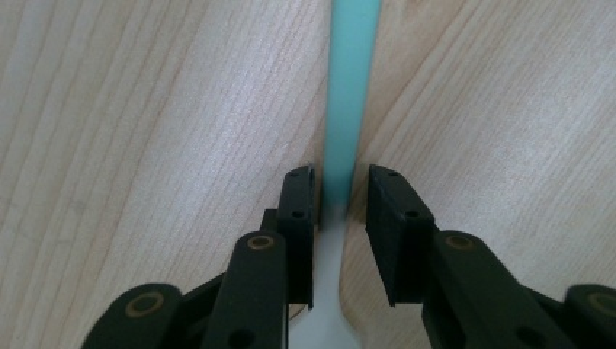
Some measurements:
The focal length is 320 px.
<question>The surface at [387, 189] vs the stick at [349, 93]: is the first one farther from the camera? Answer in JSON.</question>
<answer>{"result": false}</answer>
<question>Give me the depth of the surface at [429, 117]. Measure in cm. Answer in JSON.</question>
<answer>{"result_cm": 10.4}</answer>
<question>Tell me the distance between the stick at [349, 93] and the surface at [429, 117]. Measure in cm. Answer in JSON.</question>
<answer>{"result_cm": 2.8}</answer>
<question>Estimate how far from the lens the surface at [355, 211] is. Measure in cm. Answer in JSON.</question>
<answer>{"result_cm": 9.7}</answer>
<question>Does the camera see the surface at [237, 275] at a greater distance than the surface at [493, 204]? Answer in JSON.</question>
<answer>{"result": false}</answer>
